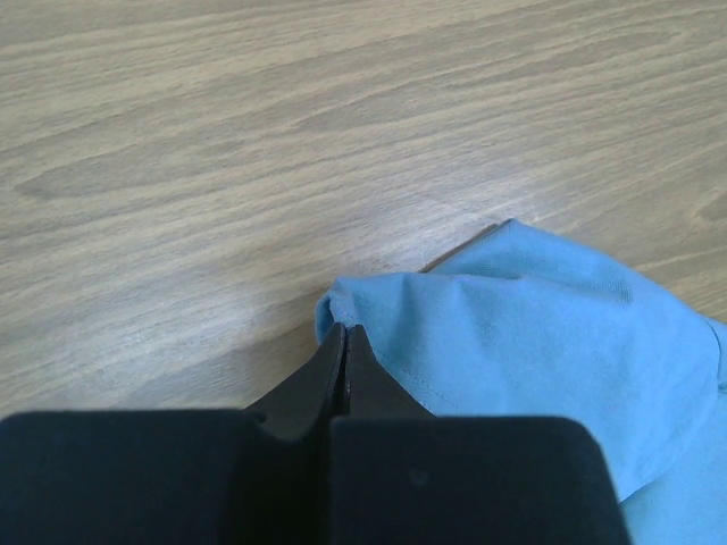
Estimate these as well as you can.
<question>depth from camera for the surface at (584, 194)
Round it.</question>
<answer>approximately 0.22 m</answer>
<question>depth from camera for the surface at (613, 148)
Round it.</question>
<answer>approximately 0.22 m</answer>
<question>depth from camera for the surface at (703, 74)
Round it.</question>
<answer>approximately 0.24 m</answer>
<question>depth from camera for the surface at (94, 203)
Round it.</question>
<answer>approximately 0.18 m</answer>
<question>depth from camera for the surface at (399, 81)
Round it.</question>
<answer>approximately 0.20 m</answer>
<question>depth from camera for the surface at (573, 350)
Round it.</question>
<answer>approximately 0.19 m</answer>
